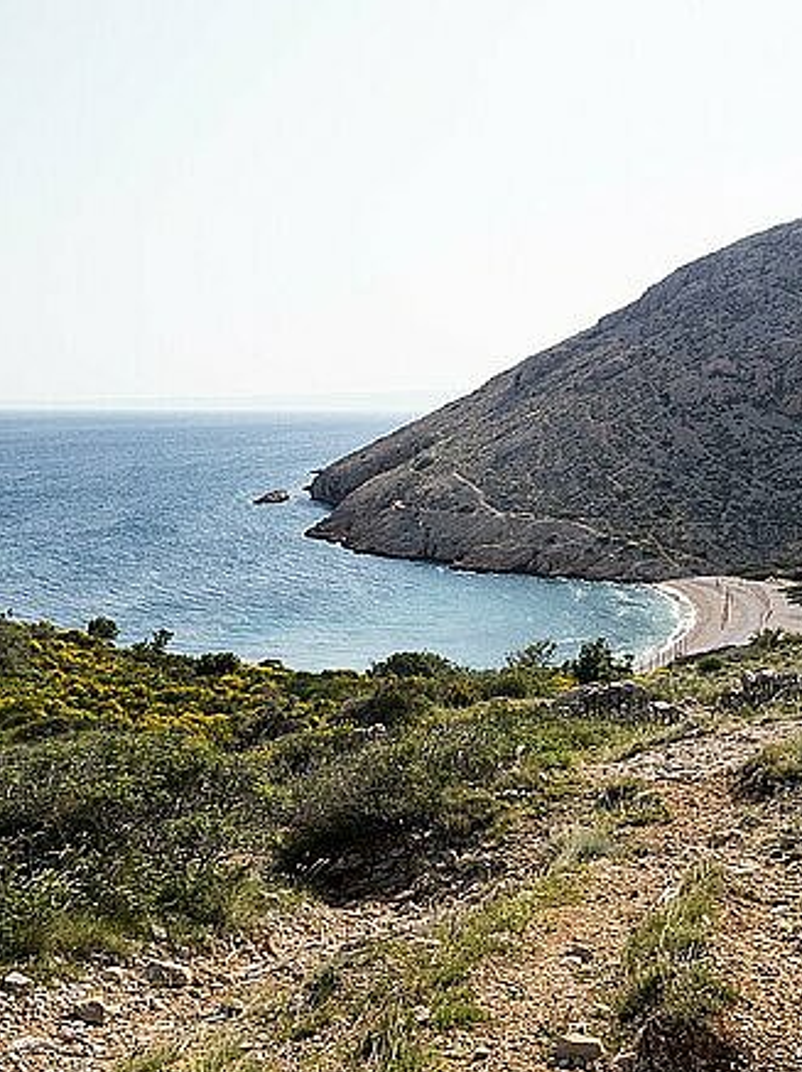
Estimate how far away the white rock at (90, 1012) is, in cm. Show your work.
Edges: (67, 1012), (109, 1012)
Real size ≈ 34.1 cm
Apparent size = 109 − 67 = 42 px
Focal length ≈ 1060 px
Depth = focal length × real size ÷ apparent size = 1060 × 34.1 ÷ 42 = 860.6 cm
